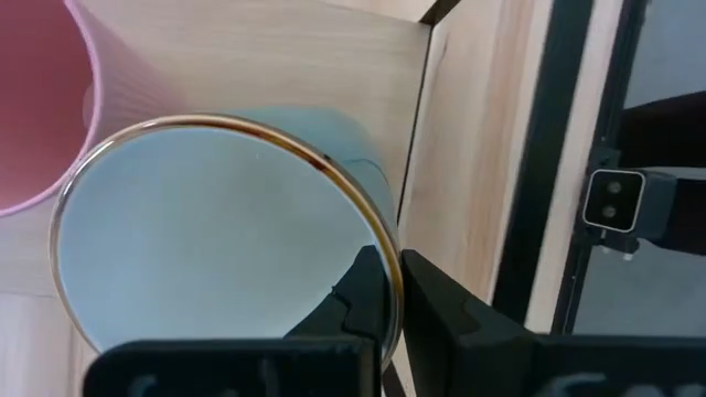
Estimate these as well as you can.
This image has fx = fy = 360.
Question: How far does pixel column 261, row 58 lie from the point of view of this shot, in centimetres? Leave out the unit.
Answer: 21.1

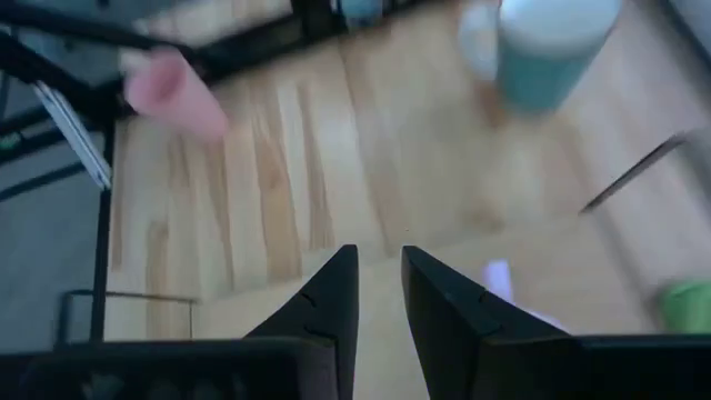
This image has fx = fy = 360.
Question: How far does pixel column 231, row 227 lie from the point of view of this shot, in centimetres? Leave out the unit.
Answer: 45.2

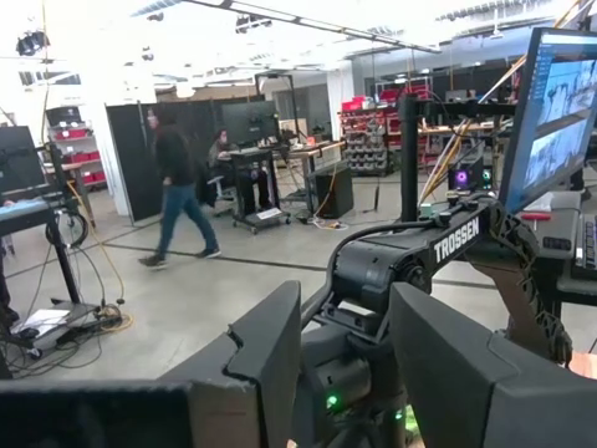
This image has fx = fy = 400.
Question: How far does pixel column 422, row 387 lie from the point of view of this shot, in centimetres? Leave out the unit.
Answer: 8.2

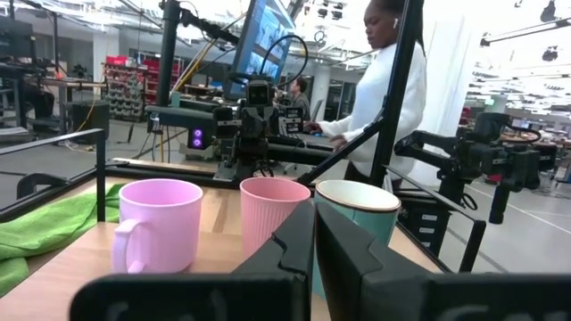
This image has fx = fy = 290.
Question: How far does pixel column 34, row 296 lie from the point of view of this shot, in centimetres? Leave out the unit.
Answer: 31.1

